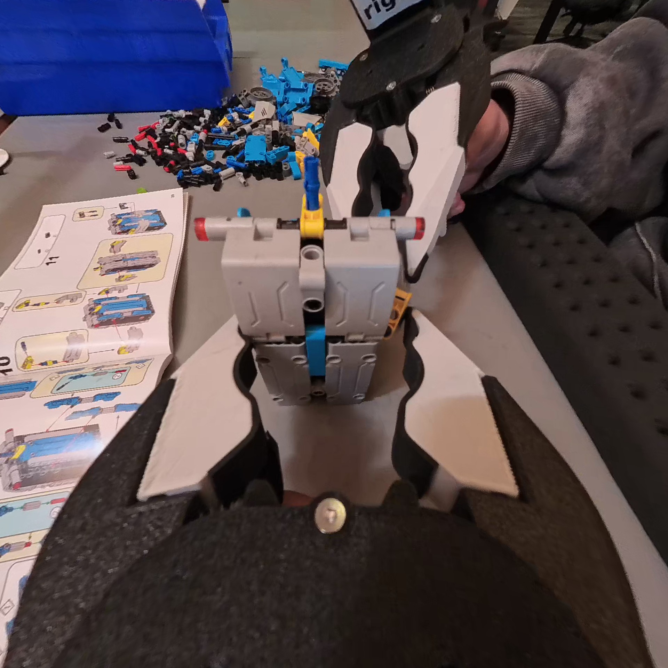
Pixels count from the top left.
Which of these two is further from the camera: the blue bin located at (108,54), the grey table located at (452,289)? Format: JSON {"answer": "blue bin"}
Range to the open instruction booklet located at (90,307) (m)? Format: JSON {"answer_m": 0.195}
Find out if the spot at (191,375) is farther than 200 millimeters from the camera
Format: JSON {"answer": false}
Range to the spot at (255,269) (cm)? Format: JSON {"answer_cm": 8.8}
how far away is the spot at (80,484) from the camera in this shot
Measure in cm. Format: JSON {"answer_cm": 6.0}
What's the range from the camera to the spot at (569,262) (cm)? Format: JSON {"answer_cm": 22.8}
